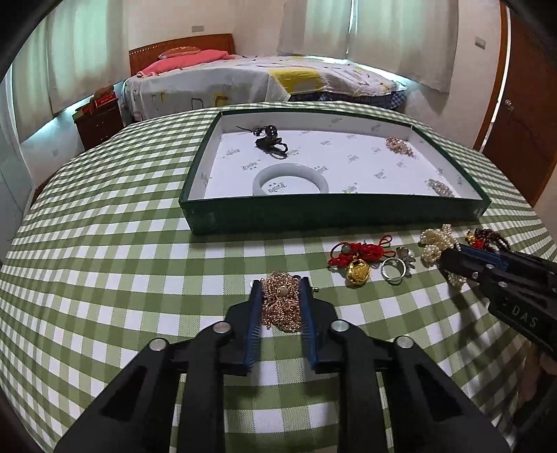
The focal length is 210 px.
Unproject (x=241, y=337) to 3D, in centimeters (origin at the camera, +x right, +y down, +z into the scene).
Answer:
(-1.5, 4.0, 7.5)

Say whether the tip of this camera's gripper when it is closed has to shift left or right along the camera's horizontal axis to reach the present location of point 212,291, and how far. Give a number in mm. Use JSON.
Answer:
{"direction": "left", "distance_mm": 44}

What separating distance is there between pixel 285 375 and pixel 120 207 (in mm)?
217

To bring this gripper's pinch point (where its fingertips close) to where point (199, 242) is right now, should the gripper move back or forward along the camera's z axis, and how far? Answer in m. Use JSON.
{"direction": "forward", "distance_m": 0.023}

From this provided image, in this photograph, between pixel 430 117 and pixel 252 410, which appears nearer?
pixel 252 410

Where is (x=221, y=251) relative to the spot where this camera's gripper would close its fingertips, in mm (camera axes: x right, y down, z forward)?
(-43, -22, 19)

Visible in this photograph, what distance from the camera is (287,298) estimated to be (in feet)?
0.414

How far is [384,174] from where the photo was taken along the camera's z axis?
0.227 metres

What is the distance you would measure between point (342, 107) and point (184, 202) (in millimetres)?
507

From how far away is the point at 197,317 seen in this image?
115 mm

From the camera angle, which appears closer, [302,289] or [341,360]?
[341,360]

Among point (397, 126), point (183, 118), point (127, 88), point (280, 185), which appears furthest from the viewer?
point (127, 88)

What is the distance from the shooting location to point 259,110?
0.889 ft

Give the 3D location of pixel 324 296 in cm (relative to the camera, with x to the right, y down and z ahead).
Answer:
(2.8, 4.0, 12.9)

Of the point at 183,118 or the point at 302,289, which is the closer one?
the point at 302,289

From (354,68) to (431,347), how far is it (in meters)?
1.649

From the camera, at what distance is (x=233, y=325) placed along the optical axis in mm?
82

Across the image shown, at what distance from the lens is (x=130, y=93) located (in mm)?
1192

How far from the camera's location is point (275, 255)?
5.84 inches

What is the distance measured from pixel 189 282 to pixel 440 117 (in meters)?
1.912

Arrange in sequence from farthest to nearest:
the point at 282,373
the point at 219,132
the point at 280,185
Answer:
the point at 219,132
the point at 280,185
the point at 282,373

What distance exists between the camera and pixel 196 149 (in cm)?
25.6

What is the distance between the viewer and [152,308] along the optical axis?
11.6cm

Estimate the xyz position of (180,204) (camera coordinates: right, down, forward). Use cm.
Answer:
(-6.8, -1.9, 13.2)

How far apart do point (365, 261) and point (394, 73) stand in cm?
175.1

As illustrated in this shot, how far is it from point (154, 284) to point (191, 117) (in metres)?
0.349

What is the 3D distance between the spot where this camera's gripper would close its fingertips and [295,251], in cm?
3.2
